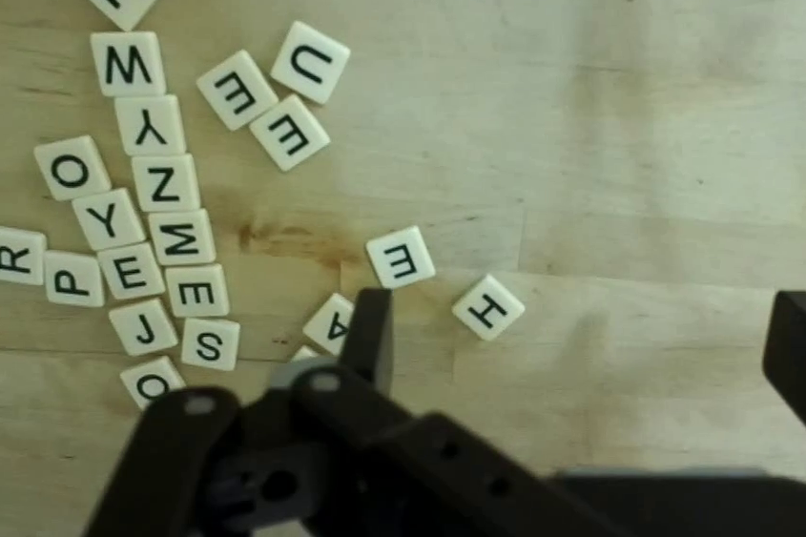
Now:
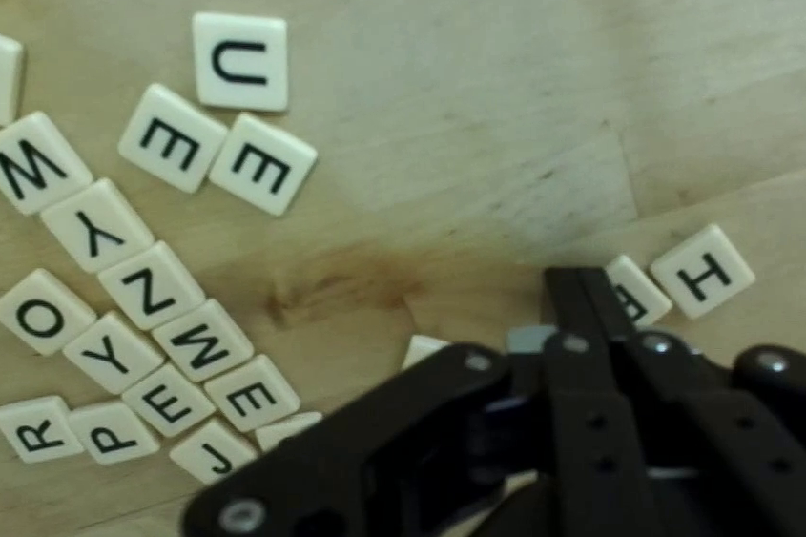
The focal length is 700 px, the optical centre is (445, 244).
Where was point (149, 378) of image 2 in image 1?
[127, 247]
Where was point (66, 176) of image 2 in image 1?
[150, 82]
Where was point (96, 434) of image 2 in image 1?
[60, 275]
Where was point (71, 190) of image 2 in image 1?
[147, 92]
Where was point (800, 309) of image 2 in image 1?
[594, 373]
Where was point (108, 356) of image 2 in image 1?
[105, 219]
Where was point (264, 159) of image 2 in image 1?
[293, 130]
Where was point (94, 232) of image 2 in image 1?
[148, 127]
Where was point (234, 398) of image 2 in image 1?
[183, 287]
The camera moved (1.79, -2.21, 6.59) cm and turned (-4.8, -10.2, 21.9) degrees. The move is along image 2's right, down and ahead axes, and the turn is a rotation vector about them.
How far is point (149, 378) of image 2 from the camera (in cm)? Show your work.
Same point in image 1: (127, 247)
Lens distortion: small
Corrected for the turn = (127, 247) rotated by (4.8, 10.2, -21.9) degrees = (277, 280)
Disparity in x = 277 − 149 = 128 px
Pixels from centre = 277 − 445 = -168 px
Depth = (focal length × move right − pixels from centre × move ahead) / disparity = (700 × 1.79 − (-168) × 6.59) / 128 = (1253 − (-1107.12)) / 128 = 2360.12 / 128 = 18.4 cm
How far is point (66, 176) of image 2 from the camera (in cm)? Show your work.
Same point in image 1: (150, 82)
Lens distortion: small
Corrected for the turn = (150, 82) rotated by (4.8, 10.2, -21.9) degrees = (235, 127)
Disparity in x = 235 − 66 = 169 px
Pixels from centre = 235 − 445 = -210 px
Depth = (focal length × move right − pixels from centre × move ahead) / disparity = (700 × 1.79 − (-210) × 6.59) / 169 = (1253 − (-1383.9)) / 169 = 2636.9 / 169 = 15.6 cm
